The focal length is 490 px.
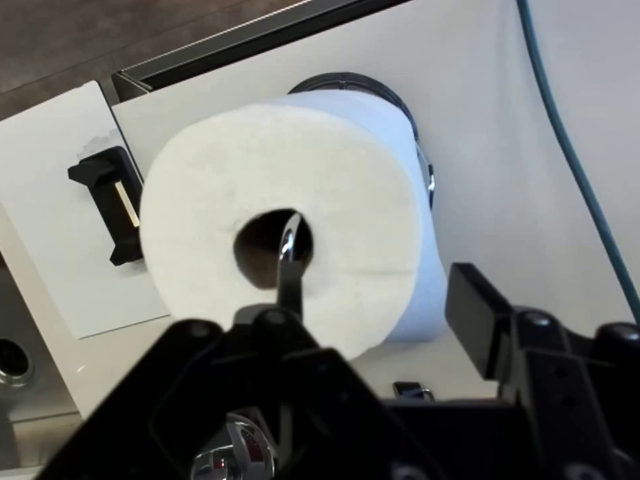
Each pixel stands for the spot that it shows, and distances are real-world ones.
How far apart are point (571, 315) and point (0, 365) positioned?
0.83m

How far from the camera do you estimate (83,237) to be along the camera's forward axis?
0.62 m

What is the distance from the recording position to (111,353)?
682mm

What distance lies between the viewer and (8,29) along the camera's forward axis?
1.38 meters

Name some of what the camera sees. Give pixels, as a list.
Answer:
- roll (281, 166)

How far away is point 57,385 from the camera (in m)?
0.76

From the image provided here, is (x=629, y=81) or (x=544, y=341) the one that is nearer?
(x=544, y=341)

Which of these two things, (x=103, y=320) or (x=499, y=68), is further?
(x=103, y=320)

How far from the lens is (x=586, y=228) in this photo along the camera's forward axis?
0.54 m

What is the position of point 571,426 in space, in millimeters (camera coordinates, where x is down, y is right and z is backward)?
(31, 41, -83)

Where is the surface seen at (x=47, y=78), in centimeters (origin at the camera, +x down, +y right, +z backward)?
(-48.3, -81.5, -140.7)

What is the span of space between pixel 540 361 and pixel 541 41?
0.47m

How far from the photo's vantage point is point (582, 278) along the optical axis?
554 mm

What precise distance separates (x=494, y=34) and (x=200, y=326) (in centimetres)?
47.2

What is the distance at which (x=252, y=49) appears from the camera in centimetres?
53.9

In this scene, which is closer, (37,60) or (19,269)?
(19,269)

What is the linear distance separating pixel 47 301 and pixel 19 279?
5.1 centimetres

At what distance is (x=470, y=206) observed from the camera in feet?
1.78
